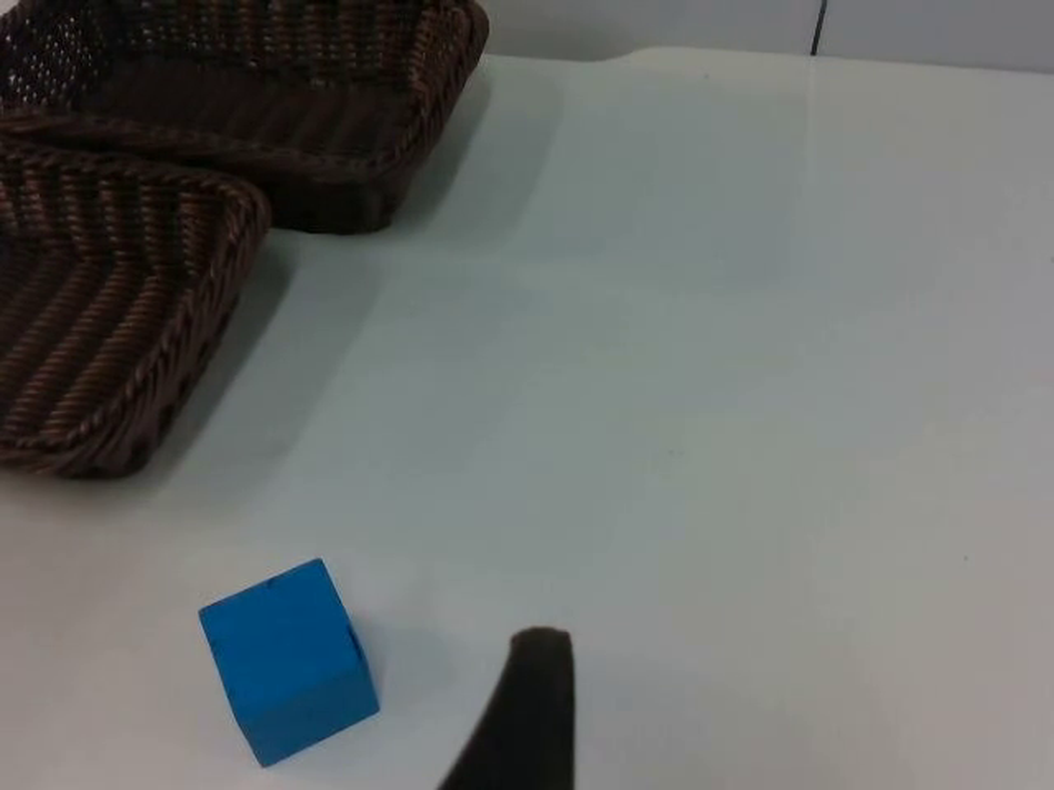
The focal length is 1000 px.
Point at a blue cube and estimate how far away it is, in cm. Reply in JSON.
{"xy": [289, 678], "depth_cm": 36.5}
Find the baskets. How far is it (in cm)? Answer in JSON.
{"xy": [351, 140], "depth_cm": 62.6}
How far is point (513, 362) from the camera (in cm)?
52.8
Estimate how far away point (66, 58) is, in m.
0.651
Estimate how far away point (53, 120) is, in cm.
54.9
